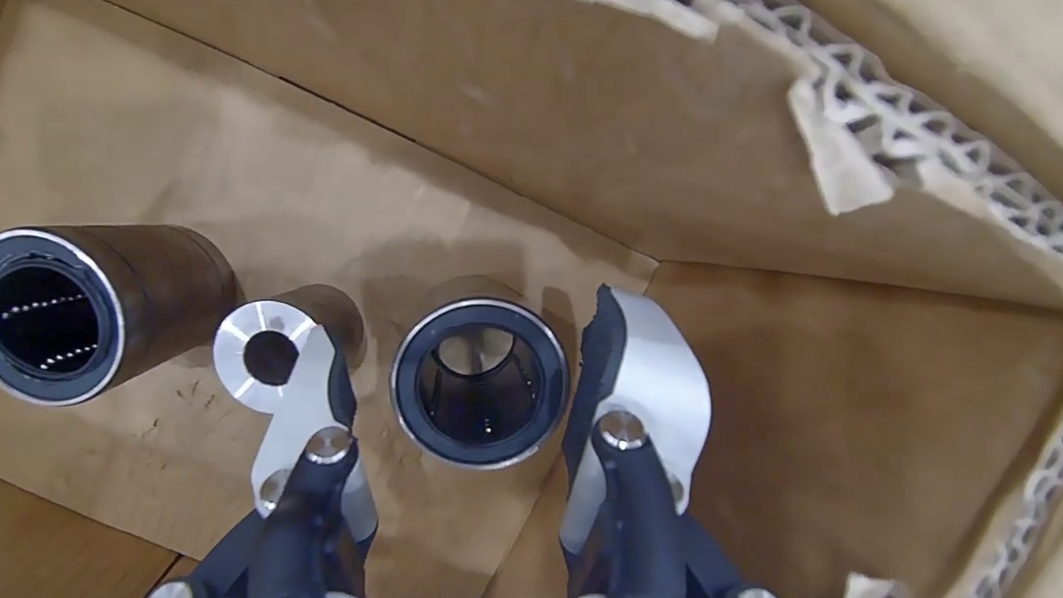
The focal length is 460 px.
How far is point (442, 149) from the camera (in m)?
0.17
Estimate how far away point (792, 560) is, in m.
0.09
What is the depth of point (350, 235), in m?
0.19
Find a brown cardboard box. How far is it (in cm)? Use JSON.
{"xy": [900, 350], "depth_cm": 8.2}
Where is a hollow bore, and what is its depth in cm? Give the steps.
Pixel: (41, 318)
Endpoints: (17, 268), (63, 374)
Apparent span = √((63 − 17)² + (374 − 268)²) = 116 px
Physical span ≈ 3.3 cm
Distance = focal length × physical span ÷ apparent span = 460 × 3.3 ÷ 116 = 13.1 cm
